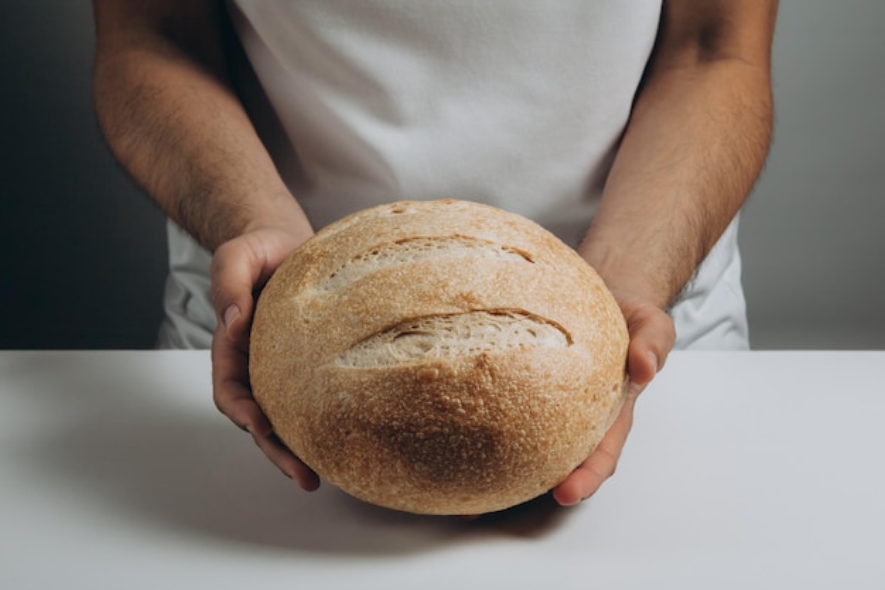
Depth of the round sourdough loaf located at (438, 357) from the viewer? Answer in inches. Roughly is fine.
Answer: 37 inches.
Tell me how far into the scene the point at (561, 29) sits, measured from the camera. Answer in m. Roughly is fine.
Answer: Depth: 1.35 meters.
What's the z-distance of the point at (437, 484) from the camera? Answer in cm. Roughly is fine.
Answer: 93 centimeters, roughly.
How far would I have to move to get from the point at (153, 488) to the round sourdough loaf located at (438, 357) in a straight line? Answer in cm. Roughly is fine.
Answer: 23 centimeters or so.
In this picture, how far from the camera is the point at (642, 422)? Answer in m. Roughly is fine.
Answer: Roughly 1.12 meters from the viewpoint.
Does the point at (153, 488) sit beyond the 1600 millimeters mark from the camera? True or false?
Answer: false
